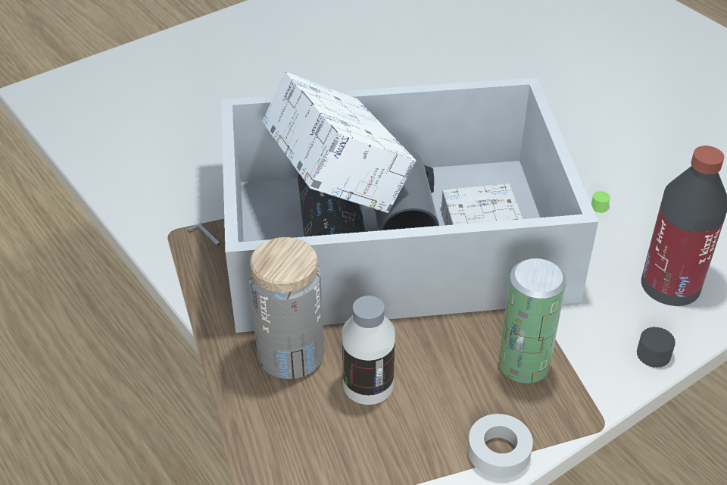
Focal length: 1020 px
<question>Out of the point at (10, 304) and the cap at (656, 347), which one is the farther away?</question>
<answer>the point at (10, 304)</answer>
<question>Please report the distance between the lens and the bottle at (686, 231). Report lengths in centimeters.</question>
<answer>about 105.3 centimetres</answer>
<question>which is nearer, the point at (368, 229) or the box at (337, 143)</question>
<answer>the box at (337, 143)</answer>
